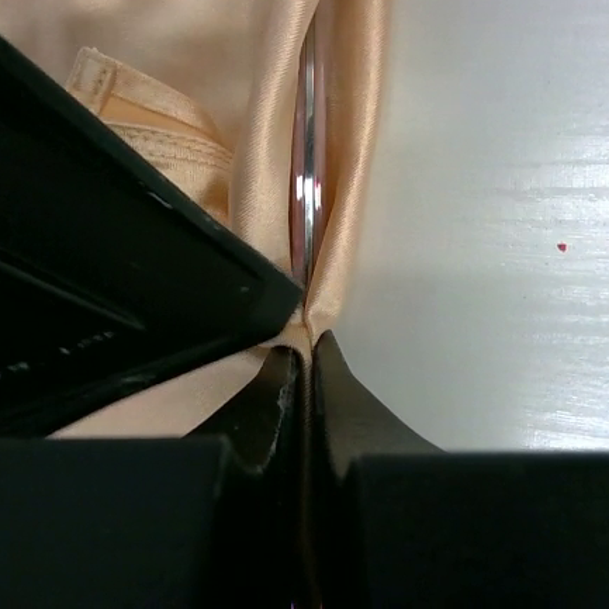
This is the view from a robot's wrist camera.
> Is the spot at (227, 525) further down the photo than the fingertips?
yes
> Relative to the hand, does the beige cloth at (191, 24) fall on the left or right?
left
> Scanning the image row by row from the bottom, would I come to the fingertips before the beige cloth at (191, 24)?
yes
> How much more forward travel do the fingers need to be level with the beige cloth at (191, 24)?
75 mm
